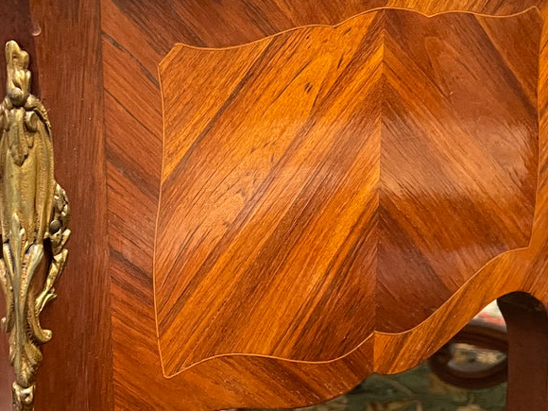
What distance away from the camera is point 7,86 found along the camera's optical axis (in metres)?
0.49

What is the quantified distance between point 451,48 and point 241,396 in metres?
0.31

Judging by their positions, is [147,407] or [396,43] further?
[396,43]

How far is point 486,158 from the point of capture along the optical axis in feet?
2.77

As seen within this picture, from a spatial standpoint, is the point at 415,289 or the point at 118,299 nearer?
the point at 118,299

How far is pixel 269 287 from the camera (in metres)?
0.69

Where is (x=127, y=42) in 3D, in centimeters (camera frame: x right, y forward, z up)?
(-8, 55, 9)

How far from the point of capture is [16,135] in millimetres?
493

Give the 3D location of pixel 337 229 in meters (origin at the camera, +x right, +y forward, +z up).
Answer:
(0.04, 0.73, -0.02)

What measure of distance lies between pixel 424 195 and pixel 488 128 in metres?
0.09

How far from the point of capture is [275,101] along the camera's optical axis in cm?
65

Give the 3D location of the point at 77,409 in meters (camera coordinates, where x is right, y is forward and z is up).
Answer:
(-0.11, 0.56, -0.12)

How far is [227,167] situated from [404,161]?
18 cm

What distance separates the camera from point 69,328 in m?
0.55

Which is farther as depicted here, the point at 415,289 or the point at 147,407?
the point at 415,289

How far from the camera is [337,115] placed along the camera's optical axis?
70 cm

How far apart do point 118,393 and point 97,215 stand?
0.11 m

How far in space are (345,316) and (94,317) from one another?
0.24m

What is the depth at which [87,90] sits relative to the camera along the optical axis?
53 cm

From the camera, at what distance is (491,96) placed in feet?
2.75

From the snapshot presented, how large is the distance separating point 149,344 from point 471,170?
34 centimetres
